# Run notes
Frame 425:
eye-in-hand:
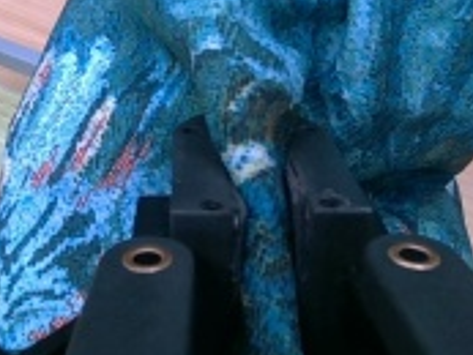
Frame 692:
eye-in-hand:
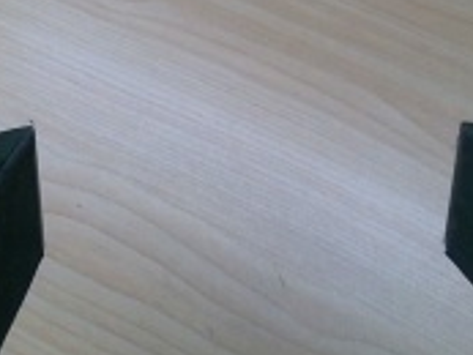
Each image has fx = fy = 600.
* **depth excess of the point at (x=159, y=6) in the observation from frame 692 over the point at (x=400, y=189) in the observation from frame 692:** 0.04 m
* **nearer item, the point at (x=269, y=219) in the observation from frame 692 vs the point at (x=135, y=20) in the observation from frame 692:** The point at (x=269, y=219) in the observation from frame 692
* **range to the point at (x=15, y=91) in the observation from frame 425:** 0.36 m
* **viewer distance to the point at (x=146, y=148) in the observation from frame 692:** 0.27 m
